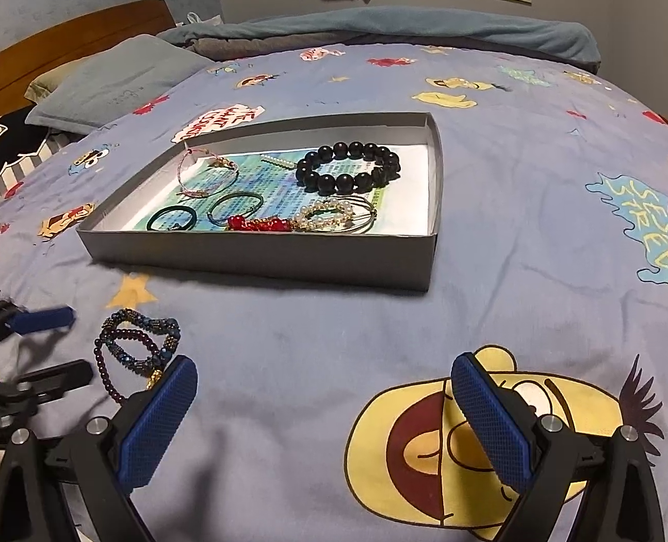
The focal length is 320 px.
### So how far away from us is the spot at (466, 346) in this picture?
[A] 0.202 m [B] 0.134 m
[B]

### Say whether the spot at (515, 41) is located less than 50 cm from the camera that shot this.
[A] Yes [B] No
[B]

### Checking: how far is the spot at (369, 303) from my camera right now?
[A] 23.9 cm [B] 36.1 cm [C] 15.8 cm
[C]

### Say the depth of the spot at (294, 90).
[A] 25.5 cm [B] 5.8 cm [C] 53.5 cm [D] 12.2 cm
[C]

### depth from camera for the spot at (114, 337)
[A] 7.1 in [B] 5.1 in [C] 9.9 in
[A]

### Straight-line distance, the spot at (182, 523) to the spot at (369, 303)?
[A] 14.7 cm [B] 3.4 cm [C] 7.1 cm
[A]

